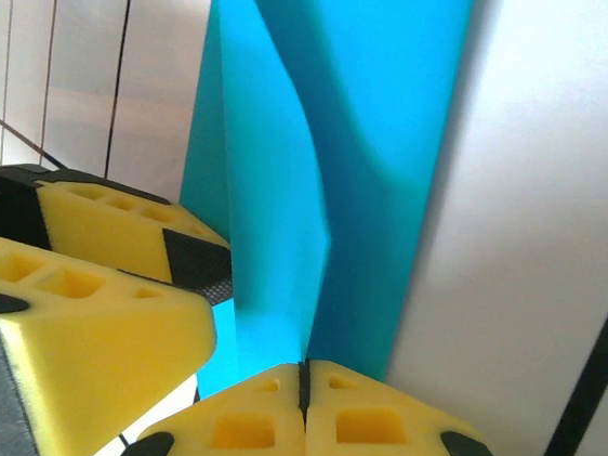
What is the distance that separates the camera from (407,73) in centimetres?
9.0

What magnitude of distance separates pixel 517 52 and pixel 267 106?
0.056m

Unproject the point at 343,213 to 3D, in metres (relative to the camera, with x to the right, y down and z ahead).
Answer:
(0.009, -0.003, 0.103)

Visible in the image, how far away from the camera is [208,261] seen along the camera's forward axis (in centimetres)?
12.4

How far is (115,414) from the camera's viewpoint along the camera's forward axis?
8.3 cm

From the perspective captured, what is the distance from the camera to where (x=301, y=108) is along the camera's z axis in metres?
0.101

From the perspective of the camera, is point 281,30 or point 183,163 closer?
point 281,30

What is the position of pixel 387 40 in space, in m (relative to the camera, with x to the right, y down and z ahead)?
(0.018, -0.041, 0.093)

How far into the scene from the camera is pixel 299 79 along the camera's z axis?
0.362 ft

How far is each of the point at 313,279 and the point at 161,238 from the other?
0.048m

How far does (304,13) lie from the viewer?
0.108 m

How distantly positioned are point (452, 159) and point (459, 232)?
0.015 m

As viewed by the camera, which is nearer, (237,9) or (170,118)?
(237,9)

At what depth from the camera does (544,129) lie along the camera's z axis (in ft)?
0.251

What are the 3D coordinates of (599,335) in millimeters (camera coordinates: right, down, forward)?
(49, 18, 71)

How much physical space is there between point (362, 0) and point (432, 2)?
0.055ft

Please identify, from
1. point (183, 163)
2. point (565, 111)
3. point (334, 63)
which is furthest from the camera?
point (183, 163)

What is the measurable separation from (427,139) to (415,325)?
4.0 centimetres

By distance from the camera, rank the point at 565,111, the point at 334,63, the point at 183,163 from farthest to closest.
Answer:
the point at 183,163 → the point at 334,63 → the point at 565,111

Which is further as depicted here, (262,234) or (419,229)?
(262,234)

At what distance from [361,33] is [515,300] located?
6.6 centimetres

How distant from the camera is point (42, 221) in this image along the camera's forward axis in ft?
0.410

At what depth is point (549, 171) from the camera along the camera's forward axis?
0.076 m
